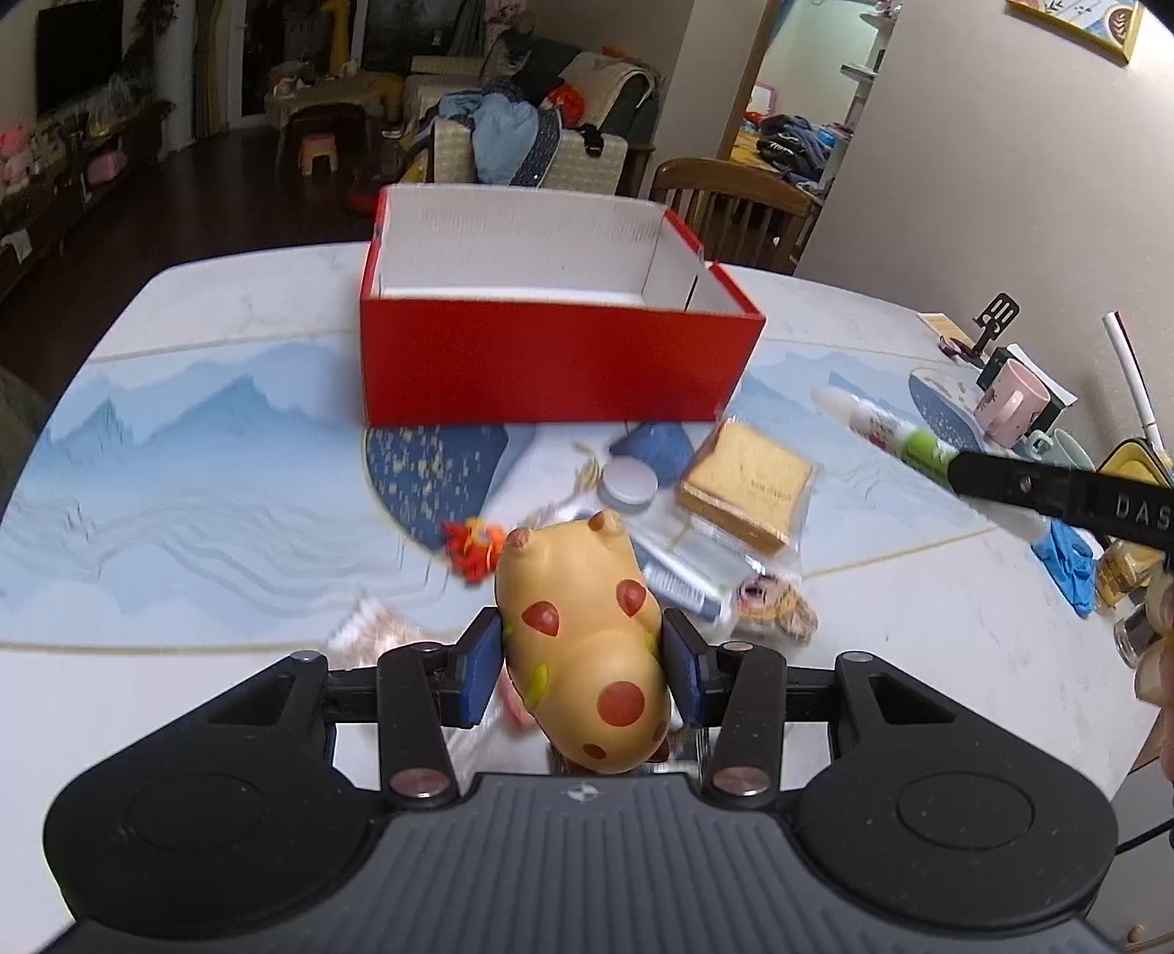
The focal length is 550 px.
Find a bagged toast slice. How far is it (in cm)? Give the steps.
Pixel: (745, 484)
Endpoints: (695, 454), (801, 519)
Span in the image = sqrt((801 - 695)^2 + (519 - 454)^2) = 124 px
Real span: about 8.8 cm
Distance = focal length * real span / span in the image = 550 * 8.8 / 124 = 39.0 cm
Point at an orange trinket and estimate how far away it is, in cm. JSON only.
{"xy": [474, 550], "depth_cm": 30.5}
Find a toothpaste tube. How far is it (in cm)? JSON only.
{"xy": [679, 580], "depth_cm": 26.7}
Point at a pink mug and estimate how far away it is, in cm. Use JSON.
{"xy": [1008, 403], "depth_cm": 51.3}
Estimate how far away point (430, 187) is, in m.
0.423
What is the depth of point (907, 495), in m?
0.446
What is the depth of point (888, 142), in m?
0.886
